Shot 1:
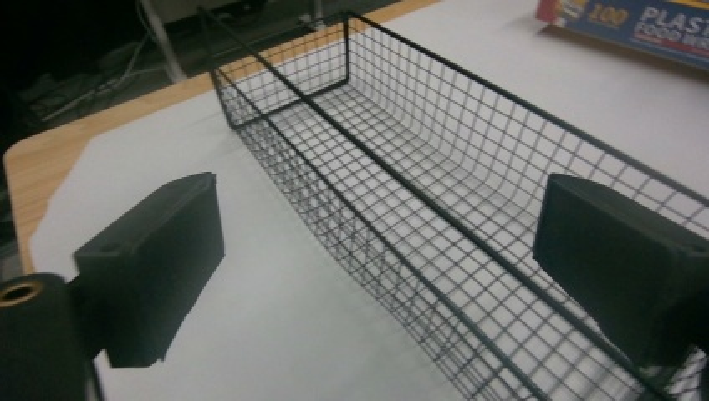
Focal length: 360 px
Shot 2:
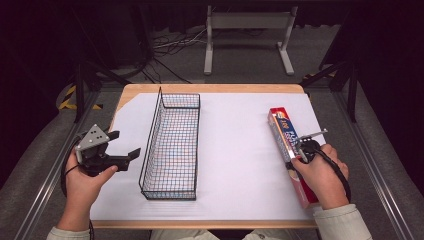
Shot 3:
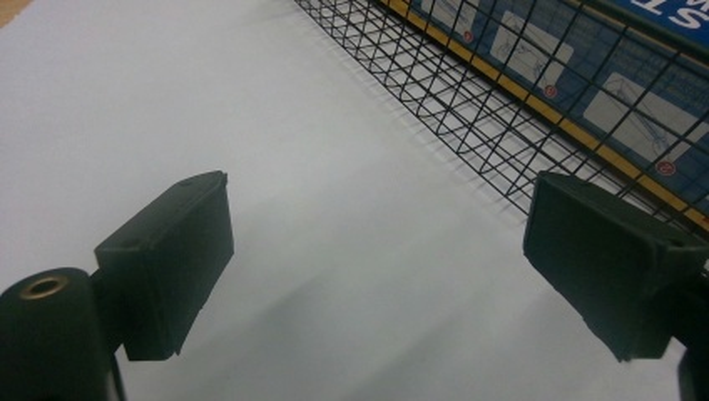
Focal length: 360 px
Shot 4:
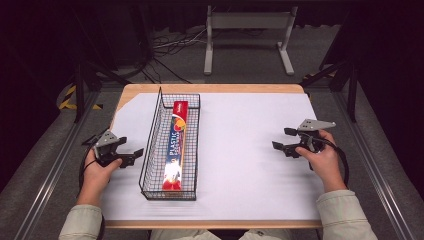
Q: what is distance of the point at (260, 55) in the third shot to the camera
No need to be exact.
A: about 198 mm
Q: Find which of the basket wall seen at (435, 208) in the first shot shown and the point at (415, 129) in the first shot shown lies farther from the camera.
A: the point at (415, 129) in the first shot shown
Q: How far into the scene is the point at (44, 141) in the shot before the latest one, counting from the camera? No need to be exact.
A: about 151 mm
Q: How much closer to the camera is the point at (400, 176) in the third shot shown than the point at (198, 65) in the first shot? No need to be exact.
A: 1602 mm
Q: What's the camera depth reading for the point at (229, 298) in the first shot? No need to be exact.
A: about 246 mm
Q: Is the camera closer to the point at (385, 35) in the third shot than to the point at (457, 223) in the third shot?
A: nope
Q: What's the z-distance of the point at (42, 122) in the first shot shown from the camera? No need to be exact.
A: about 1334 mm
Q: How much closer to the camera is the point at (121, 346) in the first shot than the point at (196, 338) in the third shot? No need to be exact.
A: 38 mm
